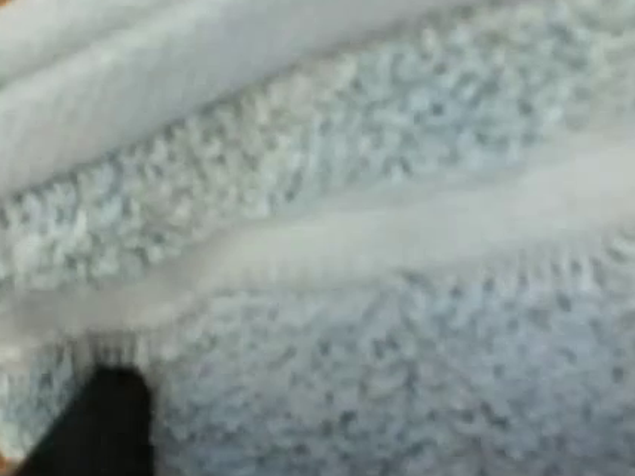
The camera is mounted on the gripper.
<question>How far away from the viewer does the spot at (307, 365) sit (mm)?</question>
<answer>130 mm</answer>
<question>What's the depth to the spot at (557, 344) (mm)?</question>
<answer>123 mm</answer>
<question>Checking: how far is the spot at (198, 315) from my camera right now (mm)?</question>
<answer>134 mm</answer>
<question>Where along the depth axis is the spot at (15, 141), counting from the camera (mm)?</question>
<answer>127 mm</answer>
